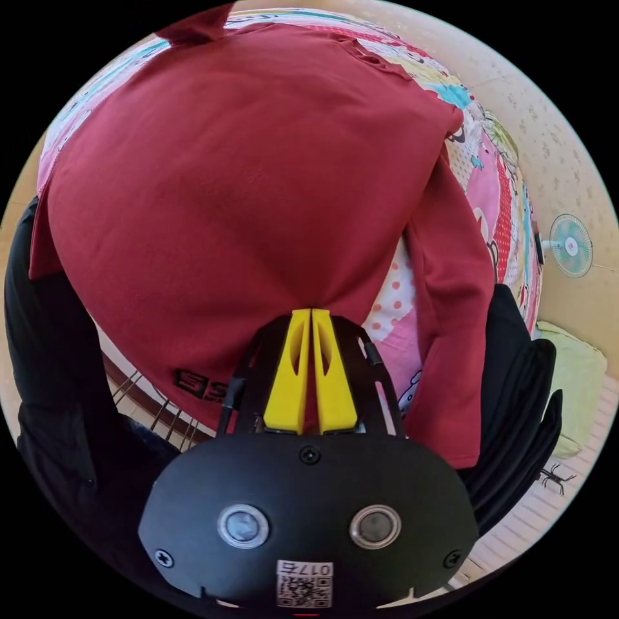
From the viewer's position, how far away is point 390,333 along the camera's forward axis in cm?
14.6

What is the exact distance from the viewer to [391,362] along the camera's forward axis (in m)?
0.15

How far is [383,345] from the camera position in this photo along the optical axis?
0.15 meters
